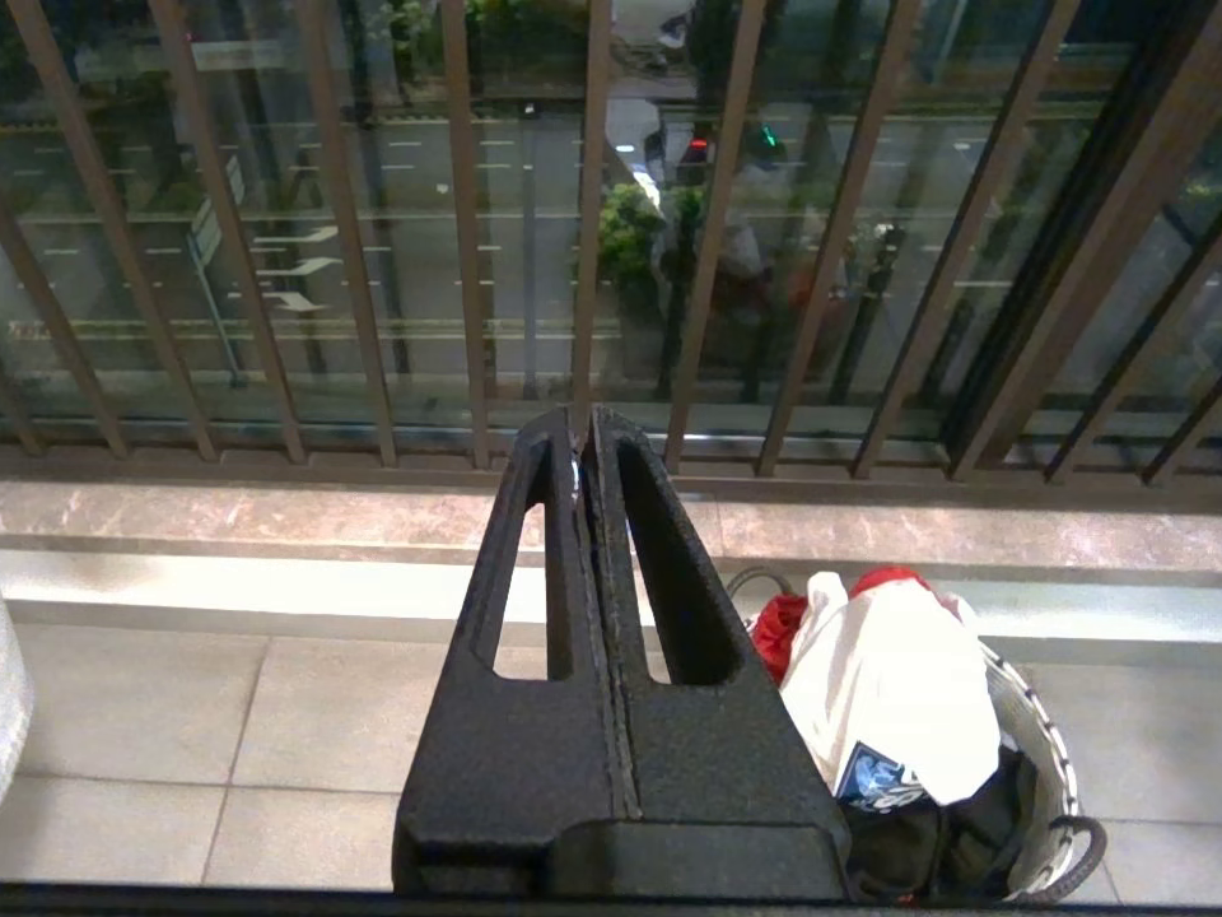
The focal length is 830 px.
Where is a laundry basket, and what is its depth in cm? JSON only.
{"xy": [1048, 874], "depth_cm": 76.5}
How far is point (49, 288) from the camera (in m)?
0.978
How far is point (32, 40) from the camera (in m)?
0.745
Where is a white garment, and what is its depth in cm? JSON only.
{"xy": [885, 689], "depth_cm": 76.3}
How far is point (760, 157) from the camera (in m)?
0.808
